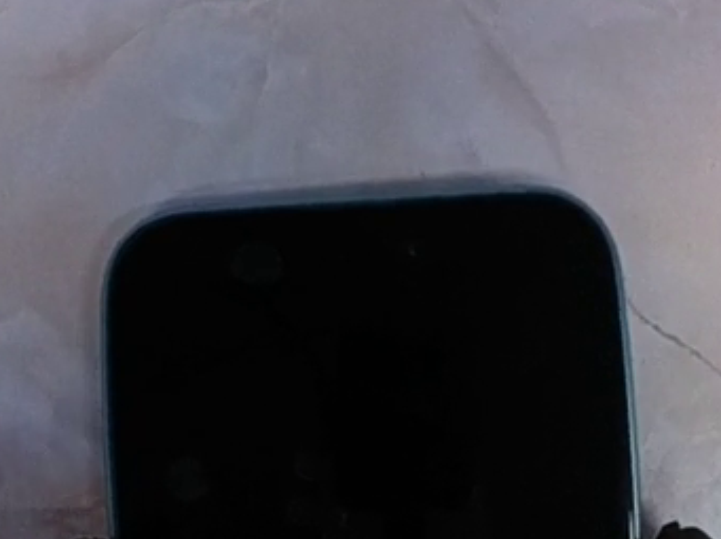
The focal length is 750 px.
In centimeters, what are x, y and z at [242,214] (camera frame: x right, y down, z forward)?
(-1.7, -0.8, 10.7)

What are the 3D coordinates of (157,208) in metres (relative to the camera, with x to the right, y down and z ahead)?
(-0.031, -0.009, 0.112)

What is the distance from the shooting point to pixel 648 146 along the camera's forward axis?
11.0 cm

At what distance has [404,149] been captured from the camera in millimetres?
112

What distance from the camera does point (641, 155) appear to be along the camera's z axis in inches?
4.34

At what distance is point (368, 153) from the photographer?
4.40 inches

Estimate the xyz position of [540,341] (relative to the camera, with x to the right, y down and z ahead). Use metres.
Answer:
(0.025, 0.010, 0.102)

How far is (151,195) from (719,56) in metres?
0.096

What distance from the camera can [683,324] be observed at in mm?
105

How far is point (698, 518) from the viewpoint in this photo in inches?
3.93

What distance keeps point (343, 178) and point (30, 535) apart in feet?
0.242

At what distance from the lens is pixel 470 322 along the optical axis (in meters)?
0.102

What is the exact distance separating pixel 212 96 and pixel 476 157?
0.042m

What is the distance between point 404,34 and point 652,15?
0.043 meters

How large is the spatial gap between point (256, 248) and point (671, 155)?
2.58 inches

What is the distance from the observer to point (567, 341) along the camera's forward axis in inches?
4.00

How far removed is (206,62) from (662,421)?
0.090 m

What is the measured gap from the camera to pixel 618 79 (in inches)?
4.44
